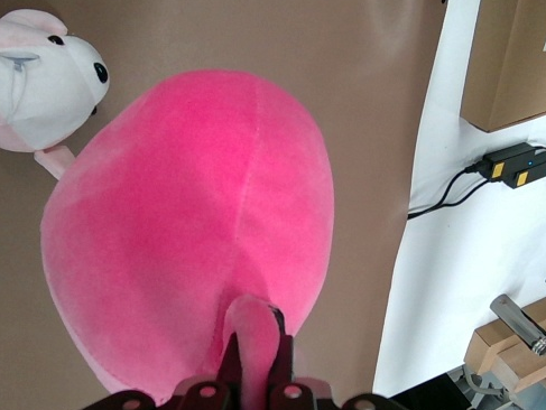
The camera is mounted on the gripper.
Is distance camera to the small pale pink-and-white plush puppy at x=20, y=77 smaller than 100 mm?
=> Nope
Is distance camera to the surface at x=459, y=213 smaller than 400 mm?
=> Nope
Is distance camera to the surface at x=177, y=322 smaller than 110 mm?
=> Nope
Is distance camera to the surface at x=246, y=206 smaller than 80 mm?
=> Nope
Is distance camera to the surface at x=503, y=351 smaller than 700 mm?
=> Nope
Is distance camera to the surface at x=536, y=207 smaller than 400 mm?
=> Nope
